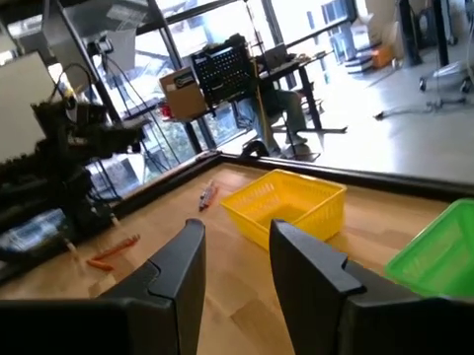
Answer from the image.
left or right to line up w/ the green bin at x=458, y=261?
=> right
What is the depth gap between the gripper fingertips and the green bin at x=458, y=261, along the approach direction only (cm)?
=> 13.6
